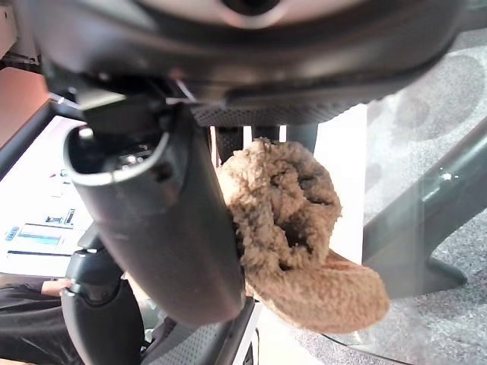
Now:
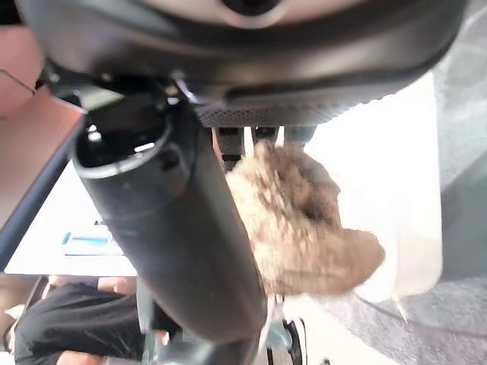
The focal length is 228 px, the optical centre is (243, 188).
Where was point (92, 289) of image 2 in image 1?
[35, 292]
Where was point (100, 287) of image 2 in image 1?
[44, 290]
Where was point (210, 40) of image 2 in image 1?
on the gripper
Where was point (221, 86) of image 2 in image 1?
on the gripper
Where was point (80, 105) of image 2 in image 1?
on the gripper
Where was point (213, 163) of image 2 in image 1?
moved
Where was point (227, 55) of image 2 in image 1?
on the gripper
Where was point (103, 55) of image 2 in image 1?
on the gripper
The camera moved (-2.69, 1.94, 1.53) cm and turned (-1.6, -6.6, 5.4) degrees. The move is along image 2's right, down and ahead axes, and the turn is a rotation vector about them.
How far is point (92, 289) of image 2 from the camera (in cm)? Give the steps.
In image 1: (35, 292)
Lens distortion: small
Without the rotation = (35, 292) rotated by (1.6, 6.6, -5.4) degrees = (90, 292)
Parallax in y = 292 − 289 = 3 px, too small to triangulate
Depth ≈ 91.0 cm
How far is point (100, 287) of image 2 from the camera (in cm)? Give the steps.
In image 1: (44, 290)
Lens distortion: small
Without the rotation = (44, 290) rotated by (1.6, 6.6, -5.4) degrees = (97, 290)
Parallax in x = 97 − 100 = -3 px, too small to triangulate
Depth ≈ 96.7 cm
